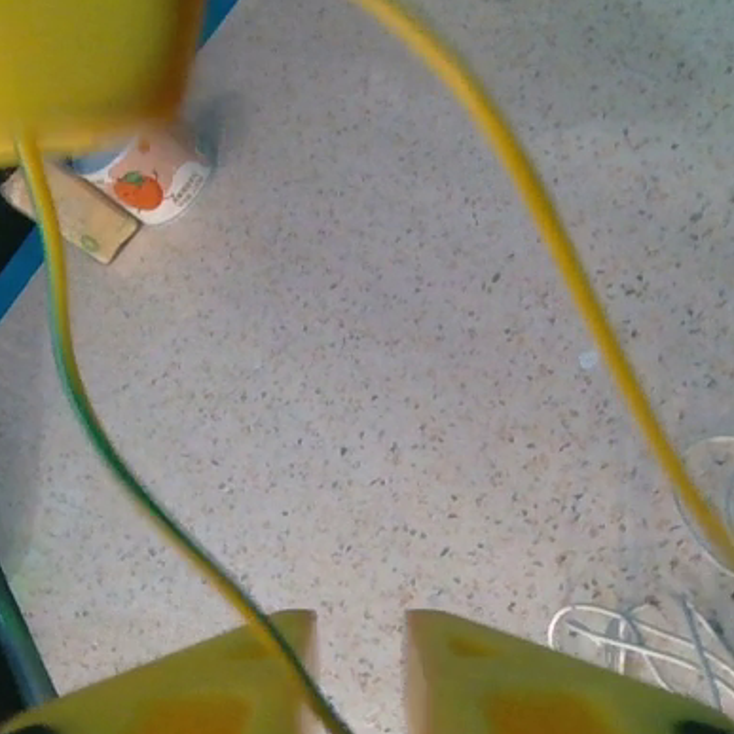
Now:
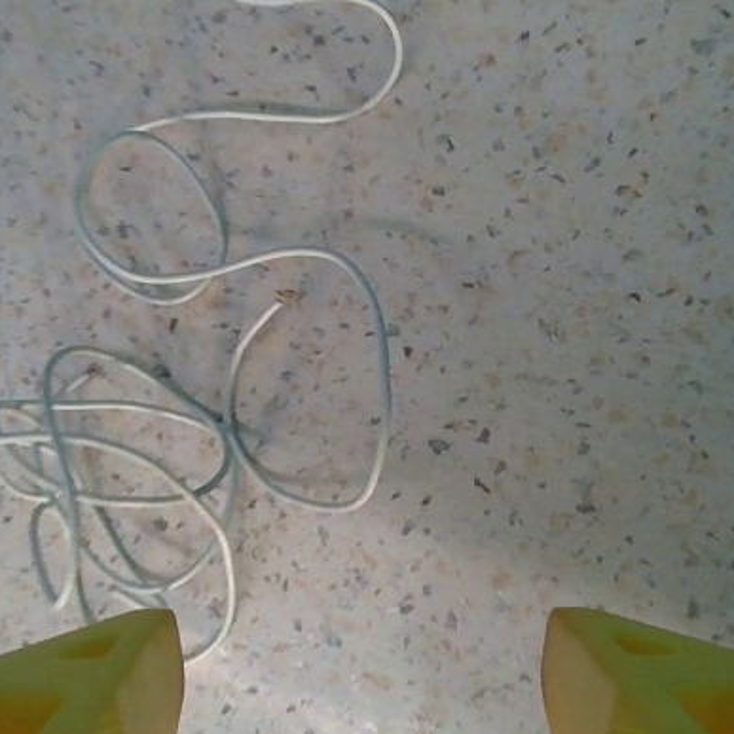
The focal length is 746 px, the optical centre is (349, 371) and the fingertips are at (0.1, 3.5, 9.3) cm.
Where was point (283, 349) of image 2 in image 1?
out of view
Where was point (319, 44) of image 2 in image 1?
out of view
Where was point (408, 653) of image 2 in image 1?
out of view
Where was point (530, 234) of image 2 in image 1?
out of view
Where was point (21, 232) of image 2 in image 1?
[611, 475]
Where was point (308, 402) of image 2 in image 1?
out of view
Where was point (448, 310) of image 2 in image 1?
out of view
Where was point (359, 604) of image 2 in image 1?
out of view
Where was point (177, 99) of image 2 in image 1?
out of view
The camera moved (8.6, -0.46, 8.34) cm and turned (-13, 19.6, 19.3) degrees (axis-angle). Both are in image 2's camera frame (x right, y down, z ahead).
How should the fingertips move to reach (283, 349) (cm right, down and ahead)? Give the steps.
Same point in image 1: out of view, so can't triangulate
Depth by eye ≈ 17.0 cm
Right of the camera = (x - centre x) · depth / focal length = (283 - 349) · 17.0 / 746 = -1.5 cm
Down from the camera = (y - centre y) · depth / focal length = (349 - 371) · 17.0 / 746 = -0.5 cm
From the fingertips = (right, down, depth) - fingertips = (-1.5, -0.5, 17.0) - (0.1, 3.5, 9.3) = (-1.6, -4.0, 7.7) cm
Between the fingers? no
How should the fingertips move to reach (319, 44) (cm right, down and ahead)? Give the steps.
Same point in image 1: out of view, so can't triangulate
Depth by eye ≈ 17.3 cm
Right of the camera = (x - centre x) · depth / focal length = (319 - 349) · 17.3 / 746 = -0.7 cm
Down from the camera = (y - centre y) · depth / focal length = (44 - 371) · 17.3 / 746 = -7.6 cm
From the fingertips = (right, down, depth) - fingertips = (-0.7, -7.6, 17.3) - (0.1, 3.5, 9.3) = (-0.8, -11.1, 8.0) cm
Between the fingers? no
